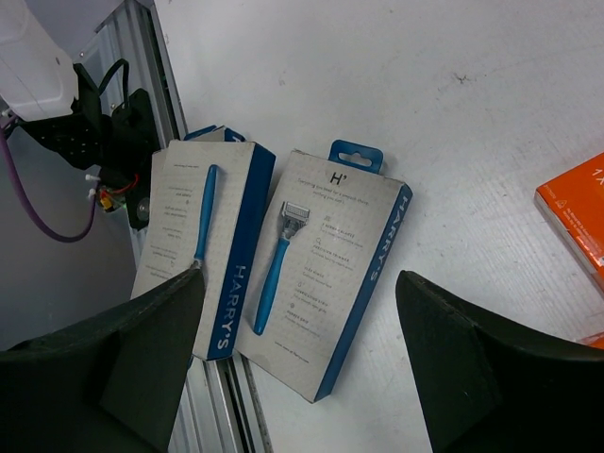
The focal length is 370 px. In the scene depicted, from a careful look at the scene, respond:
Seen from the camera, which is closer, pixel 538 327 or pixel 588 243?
pixel 588 243

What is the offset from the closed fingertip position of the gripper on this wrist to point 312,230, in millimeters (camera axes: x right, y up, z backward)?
(14, 14, -166)

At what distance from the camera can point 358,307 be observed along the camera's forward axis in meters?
0.298

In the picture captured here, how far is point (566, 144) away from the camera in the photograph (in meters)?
0.269

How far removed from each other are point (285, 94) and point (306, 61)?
0.135 feet

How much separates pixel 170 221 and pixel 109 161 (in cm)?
16.2

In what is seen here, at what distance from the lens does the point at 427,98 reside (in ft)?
1.069

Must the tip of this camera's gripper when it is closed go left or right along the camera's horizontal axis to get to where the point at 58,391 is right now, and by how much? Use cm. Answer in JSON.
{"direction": "left", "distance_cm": 3.8}

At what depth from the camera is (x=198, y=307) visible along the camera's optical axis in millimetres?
142

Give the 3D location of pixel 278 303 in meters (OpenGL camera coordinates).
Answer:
(-0.018, -0.067, -0.318)

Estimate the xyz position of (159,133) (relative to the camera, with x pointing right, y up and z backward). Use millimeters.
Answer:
(-185, 121, -489)

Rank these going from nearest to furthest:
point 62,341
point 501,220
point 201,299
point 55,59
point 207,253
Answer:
1. point 62,341
2. point 201,299
3. point 501,220
4. point 207,253
5. point 55,59

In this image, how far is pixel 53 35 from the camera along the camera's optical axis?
60.6 centimetres

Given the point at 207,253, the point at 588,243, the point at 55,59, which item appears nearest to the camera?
the point at 588,243

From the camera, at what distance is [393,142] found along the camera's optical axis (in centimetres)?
33.4

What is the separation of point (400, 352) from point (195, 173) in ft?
0.782

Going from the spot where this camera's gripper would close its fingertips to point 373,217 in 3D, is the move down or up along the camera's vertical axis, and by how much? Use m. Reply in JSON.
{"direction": "up", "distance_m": 0.025}

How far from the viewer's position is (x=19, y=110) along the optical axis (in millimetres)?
353

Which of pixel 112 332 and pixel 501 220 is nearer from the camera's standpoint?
pixel 112 332

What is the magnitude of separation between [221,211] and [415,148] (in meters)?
0.177

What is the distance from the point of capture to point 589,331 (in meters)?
0.243

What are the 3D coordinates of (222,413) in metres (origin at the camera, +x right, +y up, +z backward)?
(-0.077, -0.188, -0.368)

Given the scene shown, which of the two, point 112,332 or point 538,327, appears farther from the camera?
point 538,327

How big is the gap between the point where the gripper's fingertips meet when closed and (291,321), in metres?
0.171

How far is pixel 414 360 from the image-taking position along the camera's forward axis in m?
0.122

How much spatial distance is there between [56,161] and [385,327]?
0.596m

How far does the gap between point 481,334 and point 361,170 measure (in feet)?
0.822
